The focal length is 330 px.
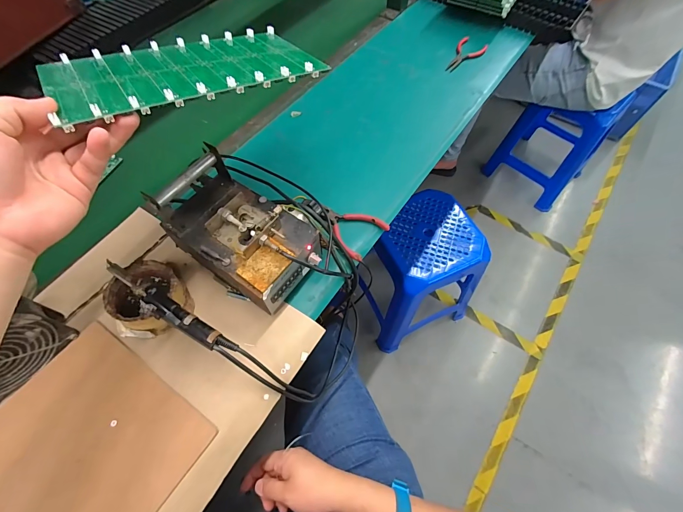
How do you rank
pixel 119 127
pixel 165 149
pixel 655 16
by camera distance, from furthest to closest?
pixel 655 16 → pixel 165 149 → pixel 119 127

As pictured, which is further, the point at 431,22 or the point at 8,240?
the point at 431,22

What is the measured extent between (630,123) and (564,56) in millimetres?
884

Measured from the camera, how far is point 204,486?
0.354 meters

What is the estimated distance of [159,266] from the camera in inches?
17.15

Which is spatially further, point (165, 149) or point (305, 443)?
point (165, 149)

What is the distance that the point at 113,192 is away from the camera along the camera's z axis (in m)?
0.563

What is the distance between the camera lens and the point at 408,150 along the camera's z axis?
1.927ft

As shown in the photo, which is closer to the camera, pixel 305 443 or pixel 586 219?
pixel 305 443

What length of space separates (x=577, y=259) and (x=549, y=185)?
32.4 cm

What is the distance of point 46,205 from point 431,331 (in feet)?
3.654

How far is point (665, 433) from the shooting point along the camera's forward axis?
3.872ft

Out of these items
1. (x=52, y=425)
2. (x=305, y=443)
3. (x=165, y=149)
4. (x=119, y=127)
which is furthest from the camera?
(x=165, y=149)

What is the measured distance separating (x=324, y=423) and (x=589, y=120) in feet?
4.297

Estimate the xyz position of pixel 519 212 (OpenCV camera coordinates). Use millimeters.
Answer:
(814, -197, 1497)

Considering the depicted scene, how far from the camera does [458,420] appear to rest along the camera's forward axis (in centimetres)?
108.6

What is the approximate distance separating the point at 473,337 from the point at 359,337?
40.4cm

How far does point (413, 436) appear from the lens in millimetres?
1068

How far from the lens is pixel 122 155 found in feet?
1.869

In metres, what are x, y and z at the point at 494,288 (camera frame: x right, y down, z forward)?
(0.597, 0.126, 1.282)

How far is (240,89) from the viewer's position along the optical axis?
1.004ft

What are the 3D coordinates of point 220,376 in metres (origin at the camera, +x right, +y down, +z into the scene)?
(-0.148, 0.148, 0.401)

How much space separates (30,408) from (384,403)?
922 mm
